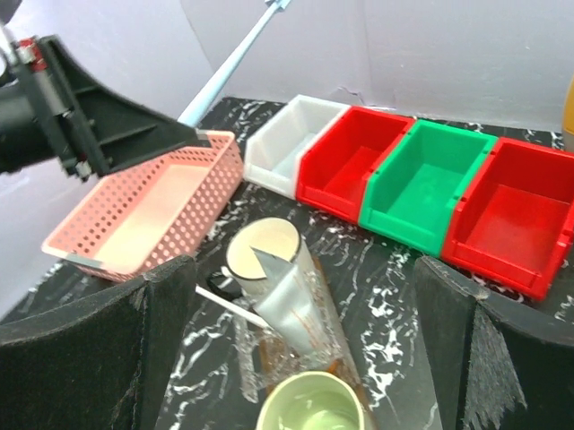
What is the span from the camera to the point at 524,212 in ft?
1.607

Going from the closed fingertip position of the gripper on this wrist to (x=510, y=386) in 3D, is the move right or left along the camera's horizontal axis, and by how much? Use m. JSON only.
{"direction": "right", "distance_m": 0.037}

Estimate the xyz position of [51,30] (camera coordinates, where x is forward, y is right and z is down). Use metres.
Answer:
(0.654, -0.374, -0.294)

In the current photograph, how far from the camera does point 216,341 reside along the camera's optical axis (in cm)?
51.6

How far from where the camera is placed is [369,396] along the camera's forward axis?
1.342ft

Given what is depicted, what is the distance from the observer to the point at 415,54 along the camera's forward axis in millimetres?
632

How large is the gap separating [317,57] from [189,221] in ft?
1.308

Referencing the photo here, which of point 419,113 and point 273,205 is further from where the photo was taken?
point 419,113

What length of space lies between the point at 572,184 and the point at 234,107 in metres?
0.694

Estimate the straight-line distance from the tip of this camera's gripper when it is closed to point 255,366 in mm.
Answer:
252

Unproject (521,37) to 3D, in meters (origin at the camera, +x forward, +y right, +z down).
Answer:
(0.527, 0.337, -0.256)

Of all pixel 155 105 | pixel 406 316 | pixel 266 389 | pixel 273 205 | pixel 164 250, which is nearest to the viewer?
pixel 266 389

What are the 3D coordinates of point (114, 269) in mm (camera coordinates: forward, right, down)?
(548, -233, 74)

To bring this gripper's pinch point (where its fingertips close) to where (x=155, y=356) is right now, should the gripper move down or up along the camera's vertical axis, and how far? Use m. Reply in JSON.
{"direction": "down", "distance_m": 0.022}

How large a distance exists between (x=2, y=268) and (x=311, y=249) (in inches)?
20.11

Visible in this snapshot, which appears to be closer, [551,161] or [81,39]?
[551,161]

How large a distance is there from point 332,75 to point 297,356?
0.574 m

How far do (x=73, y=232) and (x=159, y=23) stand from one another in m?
0.439

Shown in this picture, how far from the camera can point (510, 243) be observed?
469 mm

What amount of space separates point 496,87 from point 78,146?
59.3cm

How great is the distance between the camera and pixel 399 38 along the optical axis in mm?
630

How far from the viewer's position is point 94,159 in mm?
296

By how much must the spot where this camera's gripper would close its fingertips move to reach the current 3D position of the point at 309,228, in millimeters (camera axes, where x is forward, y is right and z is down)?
(445, 30, 2)

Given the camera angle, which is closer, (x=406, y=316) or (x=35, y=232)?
(x=406, y=316)

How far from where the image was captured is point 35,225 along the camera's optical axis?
69.7 cm

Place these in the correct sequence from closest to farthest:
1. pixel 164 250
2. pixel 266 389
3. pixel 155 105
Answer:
pixel 266 389 < pixel 164 250 < pixel 155 105

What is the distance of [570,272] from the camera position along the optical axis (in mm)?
423
